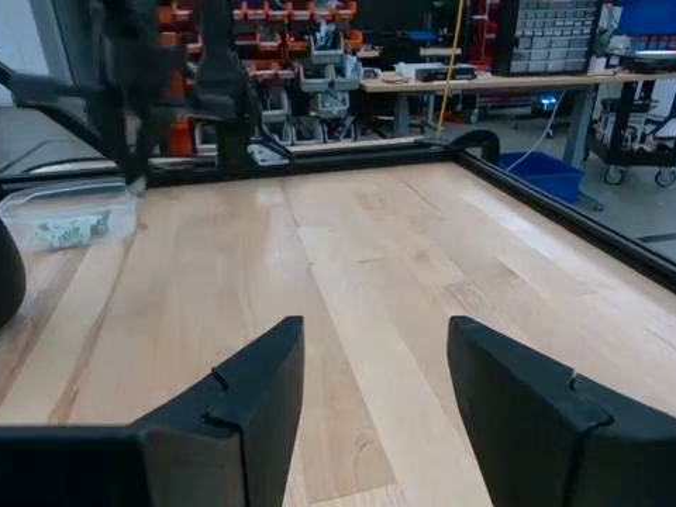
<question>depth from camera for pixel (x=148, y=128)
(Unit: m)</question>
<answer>0.408 meters.</answer>
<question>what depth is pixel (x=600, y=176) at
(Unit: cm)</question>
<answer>318.9 centimeters.</answer>
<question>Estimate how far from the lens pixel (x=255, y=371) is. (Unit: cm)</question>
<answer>7.5 centimeters.</answer>
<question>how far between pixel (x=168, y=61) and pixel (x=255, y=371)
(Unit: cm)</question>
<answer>38.7 centimeters.</answer>
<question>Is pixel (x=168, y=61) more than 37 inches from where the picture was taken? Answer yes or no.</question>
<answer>No.</answer>
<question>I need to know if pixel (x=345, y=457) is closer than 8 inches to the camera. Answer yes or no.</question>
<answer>No.</answer>
